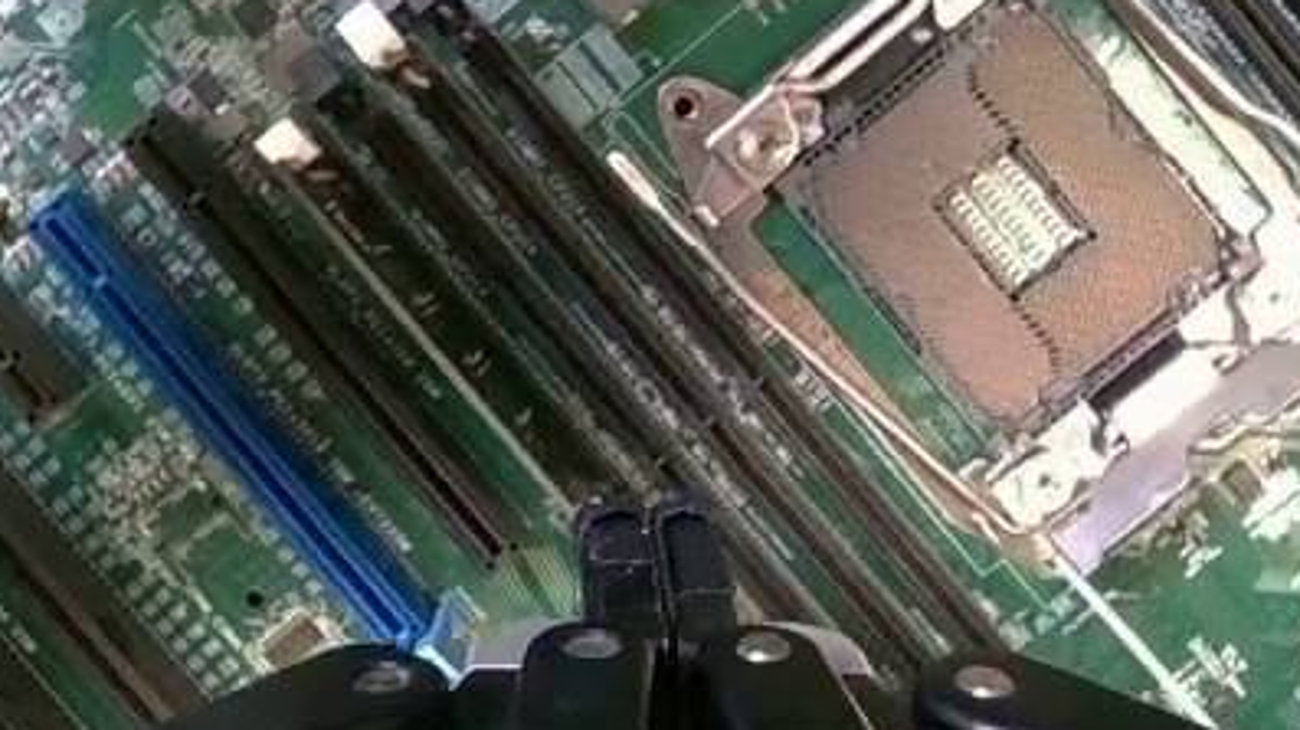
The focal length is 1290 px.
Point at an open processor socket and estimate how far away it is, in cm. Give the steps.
Position in the image: (1016, 201)
Edges: (835, 25), (1229, 437)
Size in pixels = √((1229 - 835)² + (437 - 25)²) = 570 px
Real size ≈ 8.8 cm
Depth = focal length × real size / size in pixels = 1290 × 8.8 / 570 = 19.9 cm
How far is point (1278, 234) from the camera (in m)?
0.203
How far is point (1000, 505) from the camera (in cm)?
20.4
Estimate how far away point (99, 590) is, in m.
0.211
